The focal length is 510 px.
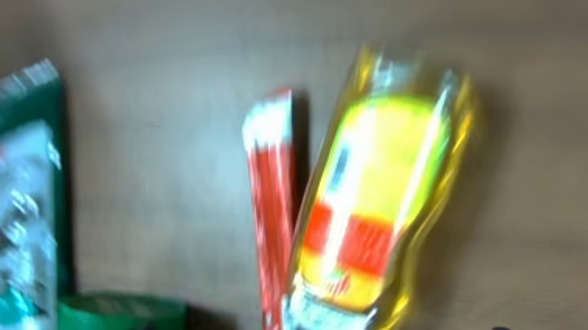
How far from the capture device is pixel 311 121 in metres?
0.28

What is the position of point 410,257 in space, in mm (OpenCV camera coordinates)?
(52, 42, 223)

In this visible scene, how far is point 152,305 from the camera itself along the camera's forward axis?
288 millimetres

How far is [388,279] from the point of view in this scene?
217 mm

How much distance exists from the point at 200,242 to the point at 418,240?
14.0 cm

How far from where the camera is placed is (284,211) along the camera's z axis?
27.1 cm

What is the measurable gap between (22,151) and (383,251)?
0.28 metres

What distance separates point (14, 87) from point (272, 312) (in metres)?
0.26

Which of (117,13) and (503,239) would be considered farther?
(117,13)

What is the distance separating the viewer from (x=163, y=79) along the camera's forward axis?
0.34m

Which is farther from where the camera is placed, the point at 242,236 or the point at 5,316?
the point at 5,316

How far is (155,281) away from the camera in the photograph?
31.8 centimetres

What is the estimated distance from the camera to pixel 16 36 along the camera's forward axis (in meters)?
0.41

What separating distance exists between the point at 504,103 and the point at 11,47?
0.38 meters

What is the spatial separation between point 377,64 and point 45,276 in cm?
25.4

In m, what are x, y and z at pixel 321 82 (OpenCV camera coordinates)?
(0.016, -0.046, 0.285)

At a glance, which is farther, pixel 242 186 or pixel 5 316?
pixel 5 316

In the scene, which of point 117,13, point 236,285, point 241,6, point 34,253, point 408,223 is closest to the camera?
point 408,223

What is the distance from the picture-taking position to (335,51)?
0.28 meters

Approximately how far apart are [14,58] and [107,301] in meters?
0.23

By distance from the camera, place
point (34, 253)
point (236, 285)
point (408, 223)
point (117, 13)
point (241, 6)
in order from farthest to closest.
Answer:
point (117, 13) → point (34, 253) → point (241, 6) → point (236, 285) → point (408, 223)

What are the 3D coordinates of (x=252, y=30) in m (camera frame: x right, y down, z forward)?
(-0.025, -0.083, 0.311)

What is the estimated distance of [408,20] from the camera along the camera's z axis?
10.52 inches
